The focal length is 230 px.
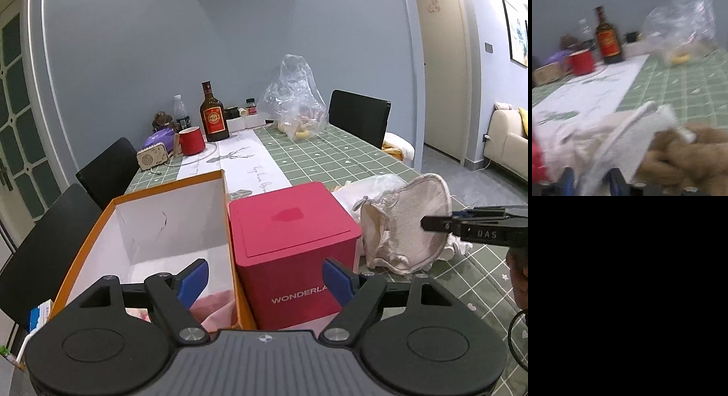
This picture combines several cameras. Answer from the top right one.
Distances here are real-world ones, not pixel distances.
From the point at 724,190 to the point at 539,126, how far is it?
1.460 ft

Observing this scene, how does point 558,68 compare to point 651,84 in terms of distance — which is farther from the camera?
point 558,68

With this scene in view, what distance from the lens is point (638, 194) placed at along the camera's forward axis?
0.299 feet

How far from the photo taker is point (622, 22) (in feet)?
3.670

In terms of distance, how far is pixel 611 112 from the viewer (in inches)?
19.50

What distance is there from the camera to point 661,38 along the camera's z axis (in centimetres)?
73.5

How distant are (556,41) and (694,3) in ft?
2.423

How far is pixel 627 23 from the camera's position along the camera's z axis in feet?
3.665

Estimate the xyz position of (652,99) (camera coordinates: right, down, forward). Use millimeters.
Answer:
(49, 3, 509)

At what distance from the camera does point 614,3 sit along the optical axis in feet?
3.576

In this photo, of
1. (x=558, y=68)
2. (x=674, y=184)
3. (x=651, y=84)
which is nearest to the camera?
(x=674, y=184)

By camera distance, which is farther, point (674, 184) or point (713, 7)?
point (713, 7)

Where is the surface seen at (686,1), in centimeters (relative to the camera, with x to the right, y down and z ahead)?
(24.1, -39.4, 89.2)

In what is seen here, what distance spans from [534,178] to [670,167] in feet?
0.545

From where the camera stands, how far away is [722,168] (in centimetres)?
17.3

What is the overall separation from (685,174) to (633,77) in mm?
542

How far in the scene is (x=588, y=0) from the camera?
1.100 m

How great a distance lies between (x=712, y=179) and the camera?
6.88 inches

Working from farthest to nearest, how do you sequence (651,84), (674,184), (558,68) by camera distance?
1. (558,68)
2. (651,84)
3. (674,184)

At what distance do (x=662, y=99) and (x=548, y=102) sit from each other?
14.43 inches

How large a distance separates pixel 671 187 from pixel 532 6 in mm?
1255

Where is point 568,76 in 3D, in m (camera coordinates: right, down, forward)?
(-0.260, -0.092, 0.984)
